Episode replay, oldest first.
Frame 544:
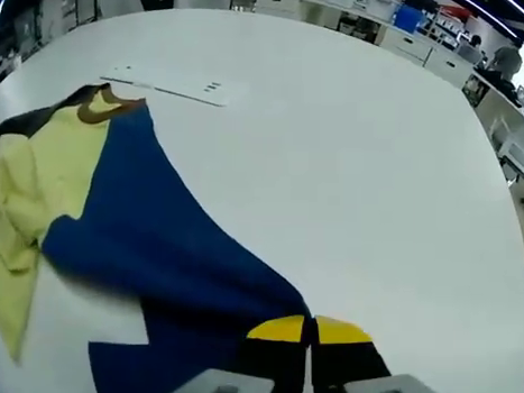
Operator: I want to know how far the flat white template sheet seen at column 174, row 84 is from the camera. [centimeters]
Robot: 29.2
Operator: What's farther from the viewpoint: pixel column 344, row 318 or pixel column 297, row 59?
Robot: pixel column 297, row 59
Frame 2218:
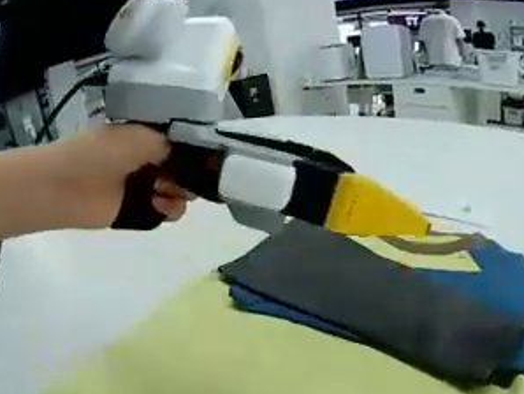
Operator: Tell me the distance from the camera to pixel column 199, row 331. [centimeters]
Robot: 33.0
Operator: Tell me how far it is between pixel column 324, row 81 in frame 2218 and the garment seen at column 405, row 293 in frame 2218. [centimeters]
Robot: 262.9
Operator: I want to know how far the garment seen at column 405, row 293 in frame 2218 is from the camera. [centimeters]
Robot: 31.5
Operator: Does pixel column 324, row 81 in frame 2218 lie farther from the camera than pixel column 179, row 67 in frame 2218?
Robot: Yes
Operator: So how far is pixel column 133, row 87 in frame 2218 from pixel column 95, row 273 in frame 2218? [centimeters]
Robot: 40.0
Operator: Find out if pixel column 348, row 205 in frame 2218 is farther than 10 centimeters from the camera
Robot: Yes
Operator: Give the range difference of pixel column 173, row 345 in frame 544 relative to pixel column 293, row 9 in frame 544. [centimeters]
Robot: -148.7
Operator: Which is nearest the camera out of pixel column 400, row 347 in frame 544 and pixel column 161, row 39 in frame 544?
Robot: pixel column 400, row 347 in frame 544
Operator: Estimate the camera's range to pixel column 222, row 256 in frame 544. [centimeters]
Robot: 14.3
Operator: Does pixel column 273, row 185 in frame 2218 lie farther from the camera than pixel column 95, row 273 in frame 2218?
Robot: No
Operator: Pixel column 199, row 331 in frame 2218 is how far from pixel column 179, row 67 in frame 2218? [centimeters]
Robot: 24.3
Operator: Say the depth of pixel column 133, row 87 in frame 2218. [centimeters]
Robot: 18.6
